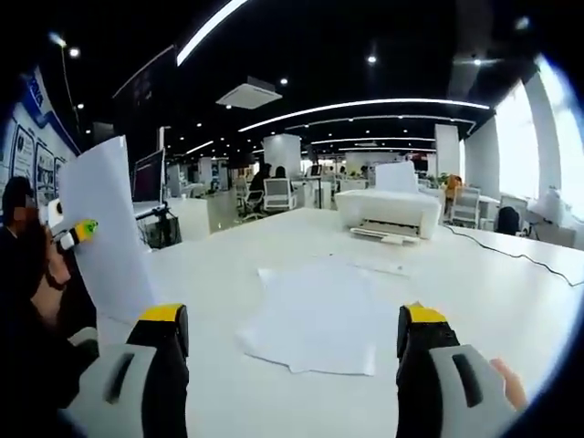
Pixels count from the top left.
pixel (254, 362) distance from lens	0.20 m.
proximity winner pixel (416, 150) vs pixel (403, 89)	Pixel (403, 89).
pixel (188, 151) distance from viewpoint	4.99 m.
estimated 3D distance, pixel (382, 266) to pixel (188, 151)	6.11 m.
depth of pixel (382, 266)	0.44 m.
